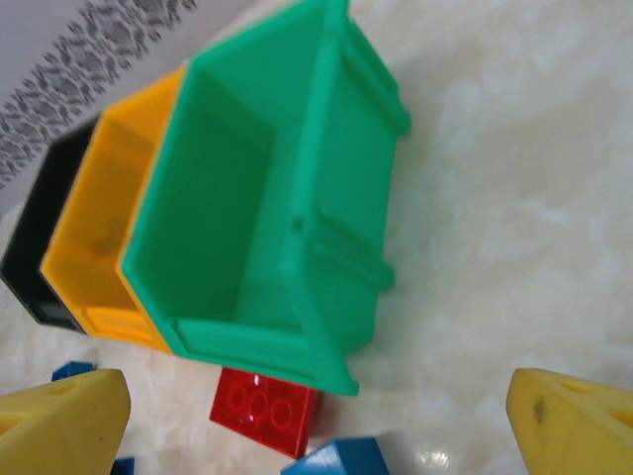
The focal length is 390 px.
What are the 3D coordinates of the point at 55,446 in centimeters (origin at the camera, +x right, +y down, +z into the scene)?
(-4.7, 3.7, 6.9)

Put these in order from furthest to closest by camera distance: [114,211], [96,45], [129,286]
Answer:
[96,45]
[114,211]
[129,286]

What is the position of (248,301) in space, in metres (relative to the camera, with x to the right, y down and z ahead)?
(-0.043, 0.038, 0.249)

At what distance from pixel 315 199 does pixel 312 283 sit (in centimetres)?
3.1

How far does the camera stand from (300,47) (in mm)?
207

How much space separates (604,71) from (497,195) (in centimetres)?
6.9

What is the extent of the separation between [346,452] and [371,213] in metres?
0.106

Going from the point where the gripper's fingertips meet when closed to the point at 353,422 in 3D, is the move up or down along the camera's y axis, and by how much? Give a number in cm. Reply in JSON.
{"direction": "down", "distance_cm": 5.1}

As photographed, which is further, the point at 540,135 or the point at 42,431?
the point at 540,135

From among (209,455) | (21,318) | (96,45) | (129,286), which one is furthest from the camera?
(21,318)

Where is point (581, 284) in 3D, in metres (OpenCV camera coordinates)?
(0.102, 0.016, 0.148)

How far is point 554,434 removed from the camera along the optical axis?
0.253ft

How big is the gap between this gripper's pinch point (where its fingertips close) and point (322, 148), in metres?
0.089

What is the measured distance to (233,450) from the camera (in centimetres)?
22.2

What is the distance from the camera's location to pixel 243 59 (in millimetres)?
224

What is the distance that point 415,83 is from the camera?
23.3 centimetres

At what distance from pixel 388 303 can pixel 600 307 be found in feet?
0.287

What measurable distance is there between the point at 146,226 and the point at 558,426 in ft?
0.636

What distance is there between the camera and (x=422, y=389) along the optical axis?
0.171 m

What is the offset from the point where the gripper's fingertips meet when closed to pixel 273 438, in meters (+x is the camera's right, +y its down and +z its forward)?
(-0.021, 0.059, 0.091)

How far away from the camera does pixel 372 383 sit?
18.6cm

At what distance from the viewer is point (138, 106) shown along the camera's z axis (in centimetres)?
28.6

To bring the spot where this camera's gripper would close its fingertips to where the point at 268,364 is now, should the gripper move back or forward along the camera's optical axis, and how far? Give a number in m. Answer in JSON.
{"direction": "forward", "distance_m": 0.091}

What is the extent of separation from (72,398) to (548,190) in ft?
0.597

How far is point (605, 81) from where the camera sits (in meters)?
0.168

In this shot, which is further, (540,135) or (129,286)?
(129,286)
